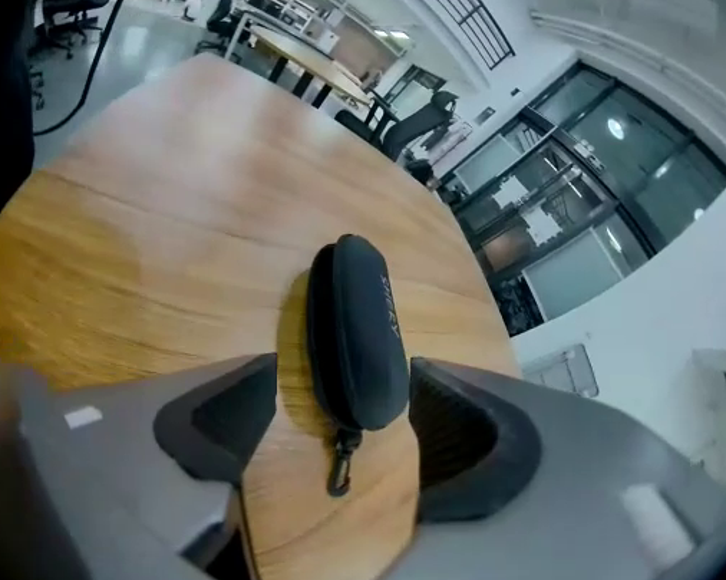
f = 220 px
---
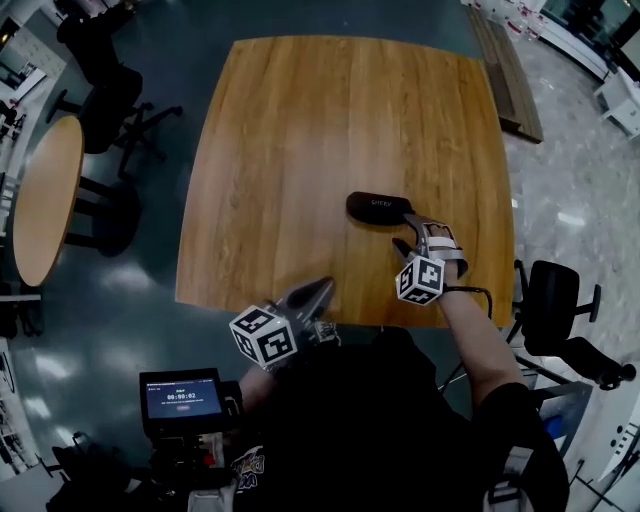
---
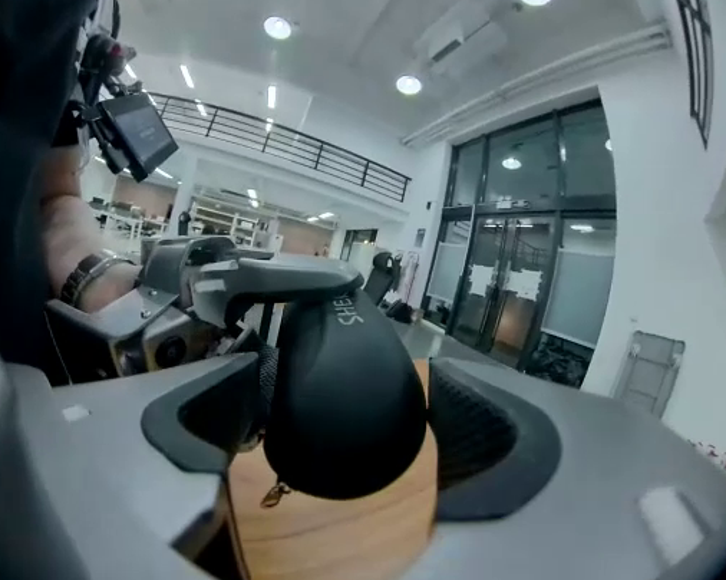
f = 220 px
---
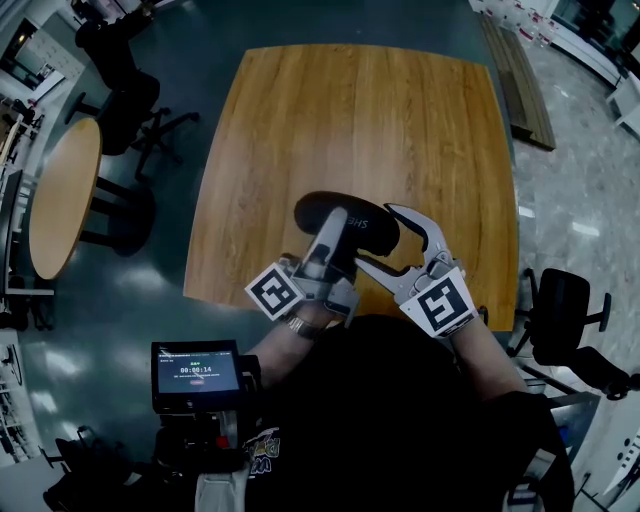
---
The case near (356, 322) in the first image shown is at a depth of 145mm.
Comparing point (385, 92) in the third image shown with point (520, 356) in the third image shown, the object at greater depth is point (385, 92) in the third image shown.
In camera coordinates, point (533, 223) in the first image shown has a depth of 2718mm.
